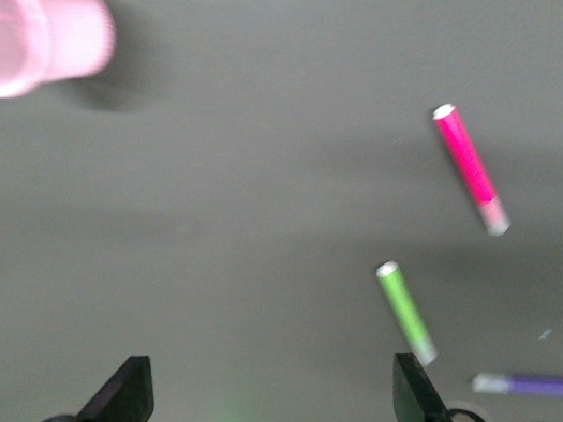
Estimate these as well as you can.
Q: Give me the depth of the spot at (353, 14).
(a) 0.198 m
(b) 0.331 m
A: (b) 0.331 m
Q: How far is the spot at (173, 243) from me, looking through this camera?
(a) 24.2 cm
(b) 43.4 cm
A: (b) 43.4 cm
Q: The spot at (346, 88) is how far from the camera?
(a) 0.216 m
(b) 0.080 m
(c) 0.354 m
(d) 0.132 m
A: (c) 0.354 m
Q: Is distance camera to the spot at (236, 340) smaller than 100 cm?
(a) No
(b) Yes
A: (b) Yes
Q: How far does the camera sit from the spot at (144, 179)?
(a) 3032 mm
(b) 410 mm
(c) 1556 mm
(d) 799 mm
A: (b) 410 mm
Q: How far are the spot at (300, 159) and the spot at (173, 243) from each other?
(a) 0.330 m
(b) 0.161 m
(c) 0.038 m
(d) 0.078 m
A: (b) 0.161 m
